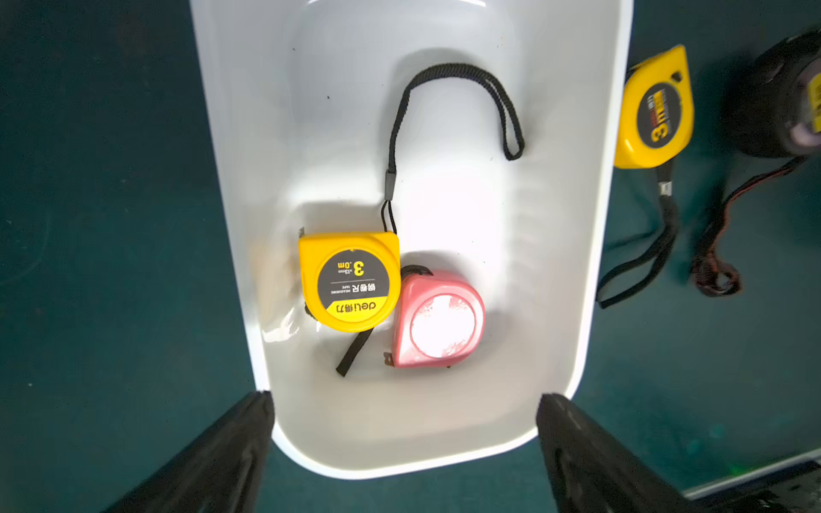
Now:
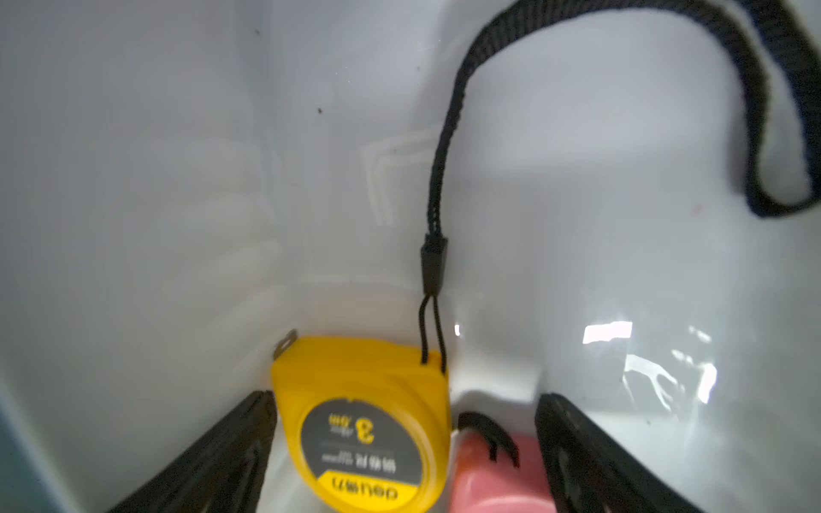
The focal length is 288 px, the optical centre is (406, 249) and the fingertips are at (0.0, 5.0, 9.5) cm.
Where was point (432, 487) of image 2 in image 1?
[392, 292]
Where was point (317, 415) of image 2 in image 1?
[329, 265]
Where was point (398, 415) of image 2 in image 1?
[379, 255]
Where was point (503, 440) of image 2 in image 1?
[424, 269]
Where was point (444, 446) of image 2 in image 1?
[398, 275]
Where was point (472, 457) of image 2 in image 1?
[411, 276]
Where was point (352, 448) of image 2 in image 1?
[350, 282]
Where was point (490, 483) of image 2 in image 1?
[422, 284]
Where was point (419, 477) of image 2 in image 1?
[388, 291]
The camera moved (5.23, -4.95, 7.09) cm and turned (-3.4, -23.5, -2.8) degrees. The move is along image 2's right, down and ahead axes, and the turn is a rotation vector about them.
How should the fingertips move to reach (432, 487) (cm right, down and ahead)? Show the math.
In image 1: (392, 292)
Lens distortion: small
Without the rotation = (392, 292) rotated by (3.4, 23.5, 2.8) degrees = (513, 279)
Parallax in y = 279 − 487 = -208 px
Pixels from centre = 279 − 249 = 30 px
Depth = (focal length × move down − pixels from centre × move ahead) ÷ parallax = (288 × (-4.95) − 30 × 7.09) ÷ (-208) = (-1425.6 − 212.7) ÷ (-208) = -1638.3 ÷ (-208) = 7.9 cm
Right of the camera ≈ 0.7 cm
Down from the camera ≈ 6.1 cm
From the fingertips = (right, down, depth) − fingertips = (0.7, 6.1, 7.9) − (0.0, 5.0, 9.5) = (0.7, 1.1, -1.6) cm
Between the fingers? yes
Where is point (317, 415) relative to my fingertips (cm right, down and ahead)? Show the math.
In image 1: (329, 265)
Lens distortion: small
Without the rotation = (329, 265) rotated by (3.4, 23.5, 2.8) degrees = (449, 247)
Parallax in y = 247 − 415 = -168 px
Pixels from centre = 247 − 249 = -2 px
Depth = (focal length × move down − pixels from centre × move ahead) ÷ parallax = (288 × (-4.95) − (-2) × 7.09) ÷ (-168) = (-1425.6 − (-14.18)) ÷ (-168) = -1411.42 ÷ (-168) = 8.4 cm
Right of the camera ≈ -2.6 cm
Down from the camera ≈ 4.6 cm
From the fingertips = (right, down, depth) − fingertips = (-2.6, 4.6, 8.4) − (0.0, 5.0, 9.5) = (-2.6, -0.4, -1.1) cm
Between the fingers? maybe
